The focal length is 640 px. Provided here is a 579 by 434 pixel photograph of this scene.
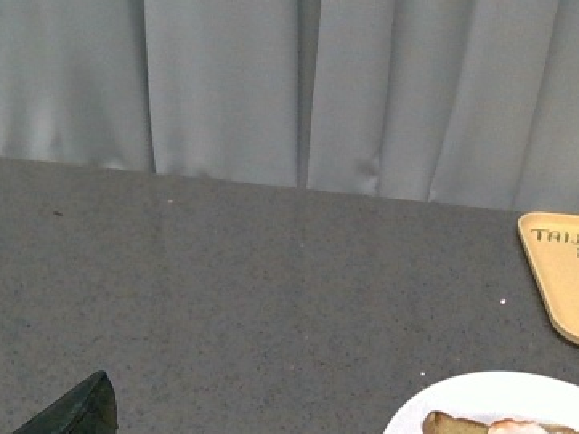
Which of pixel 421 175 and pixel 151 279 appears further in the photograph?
pixel 421 175

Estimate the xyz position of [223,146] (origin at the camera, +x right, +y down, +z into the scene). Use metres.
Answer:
(-0.075, -0.080, 0.751)

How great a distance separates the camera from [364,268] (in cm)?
61.3

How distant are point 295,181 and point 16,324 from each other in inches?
13.87

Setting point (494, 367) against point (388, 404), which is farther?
point (494, 367)

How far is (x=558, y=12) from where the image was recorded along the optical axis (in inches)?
24.68

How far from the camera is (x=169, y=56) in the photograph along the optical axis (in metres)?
0.712

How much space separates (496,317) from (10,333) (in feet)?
1.323

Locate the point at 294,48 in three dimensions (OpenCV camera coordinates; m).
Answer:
(0.006, -0.173, 0.683)

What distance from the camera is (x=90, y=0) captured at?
0.691 metres

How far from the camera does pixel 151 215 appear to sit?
694 mm

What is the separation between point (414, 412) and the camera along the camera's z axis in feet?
1.349

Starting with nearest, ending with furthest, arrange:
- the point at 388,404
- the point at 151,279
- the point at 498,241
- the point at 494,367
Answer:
the point at 388,404 → the point at 494,367 → the point at 151,279 → the point at 498,241

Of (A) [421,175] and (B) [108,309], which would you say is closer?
(B) [108,309]

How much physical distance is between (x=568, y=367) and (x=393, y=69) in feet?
1.150

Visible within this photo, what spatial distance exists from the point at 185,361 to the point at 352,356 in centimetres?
12.9

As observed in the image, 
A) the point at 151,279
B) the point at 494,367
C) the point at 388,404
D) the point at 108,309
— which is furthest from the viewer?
the point at 151,279

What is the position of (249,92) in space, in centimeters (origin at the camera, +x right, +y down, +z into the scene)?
(-4.3, -13.4, 71.3)

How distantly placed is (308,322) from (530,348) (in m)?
0.185

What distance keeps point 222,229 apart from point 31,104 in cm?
29.9

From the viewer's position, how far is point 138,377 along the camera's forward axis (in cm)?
46.6

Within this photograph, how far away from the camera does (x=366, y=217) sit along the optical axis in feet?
2.336

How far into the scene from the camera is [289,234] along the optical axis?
0.666 m
